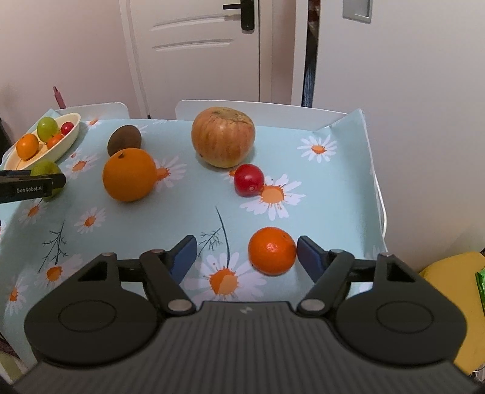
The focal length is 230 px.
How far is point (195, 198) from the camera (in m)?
0.225
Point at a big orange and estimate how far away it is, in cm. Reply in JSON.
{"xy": [130, 174], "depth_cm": 19.7}
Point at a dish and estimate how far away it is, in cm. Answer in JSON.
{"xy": [68, 140], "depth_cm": 29.3}
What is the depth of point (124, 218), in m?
0.206
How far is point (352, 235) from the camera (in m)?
0.183
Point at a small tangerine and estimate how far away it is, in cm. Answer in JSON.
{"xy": [272, 250], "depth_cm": 13.6}
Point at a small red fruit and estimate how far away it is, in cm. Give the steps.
Location: (249, 180)
Opposite edges: (249, 163), (249, 197)
Size in the image = 197 - 163 = 34 px
Physical size ≈ 3.3 cm
Depth = focal length × physical size / size in the image = 230 × 3.3 / 34 = 22.3 cm
